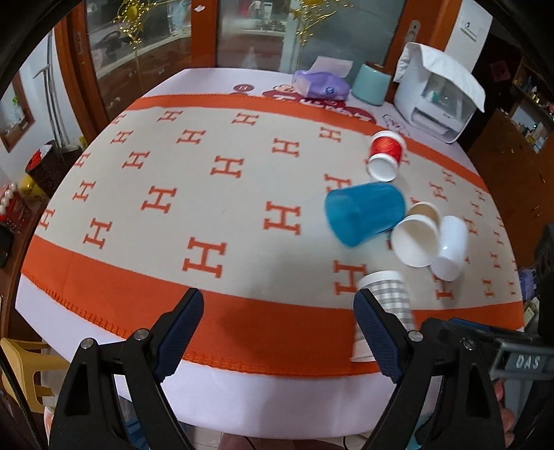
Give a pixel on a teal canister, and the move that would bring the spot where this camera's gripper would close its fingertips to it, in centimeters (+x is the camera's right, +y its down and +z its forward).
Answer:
(372,85), offset (29.0, -48.2, 34.2)

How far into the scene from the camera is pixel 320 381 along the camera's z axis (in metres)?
0.176

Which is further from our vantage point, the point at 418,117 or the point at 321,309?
the point at 418,117

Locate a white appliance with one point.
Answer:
(436,100)

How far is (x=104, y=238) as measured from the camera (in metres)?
0.217

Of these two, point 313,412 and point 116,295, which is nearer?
point 313,412

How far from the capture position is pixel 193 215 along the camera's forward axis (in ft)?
0.827

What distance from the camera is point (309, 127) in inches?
15.18

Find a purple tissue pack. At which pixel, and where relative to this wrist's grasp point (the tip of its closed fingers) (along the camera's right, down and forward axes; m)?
(320,85), offset (0.116, -0.419, 0.311)

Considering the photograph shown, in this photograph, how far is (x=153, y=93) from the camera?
0.429 meters

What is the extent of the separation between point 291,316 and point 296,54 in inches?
30.74

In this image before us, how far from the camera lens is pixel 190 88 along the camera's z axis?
1.465ft

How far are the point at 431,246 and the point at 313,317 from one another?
0.569ft

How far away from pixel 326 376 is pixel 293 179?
0.258 meters

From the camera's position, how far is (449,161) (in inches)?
17.81

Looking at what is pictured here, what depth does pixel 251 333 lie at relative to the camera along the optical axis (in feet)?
0.638

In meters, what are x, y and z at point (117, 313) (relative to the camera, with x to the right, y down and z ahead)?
(-0.178, 0.088, 0.177)

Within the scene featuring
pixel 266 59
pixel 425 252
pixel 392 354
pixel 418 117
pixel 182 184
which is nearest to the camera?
pixel 392 354

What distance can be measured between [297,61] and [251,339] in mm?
807

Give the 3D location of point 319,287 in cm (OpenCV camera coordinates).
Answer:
(4.8, 5.9, 22.8)
